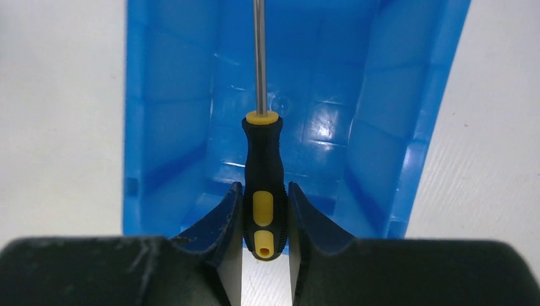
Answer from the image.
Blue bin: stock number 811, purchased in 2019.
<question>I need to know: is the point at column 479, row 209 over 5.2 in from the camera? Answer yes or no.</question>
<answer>yes</answer>
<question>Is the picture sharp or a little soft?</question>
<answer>A little soft</answer>
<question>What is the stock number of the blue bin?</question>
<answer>811</answer>
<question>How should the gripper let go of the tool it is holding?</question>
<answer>Lower it close to the bottom of the blue bin before opening the fingers, so it doesn't drop hard.</answer>
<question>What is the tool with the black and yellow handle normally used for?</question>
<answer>Turning screws</answer>
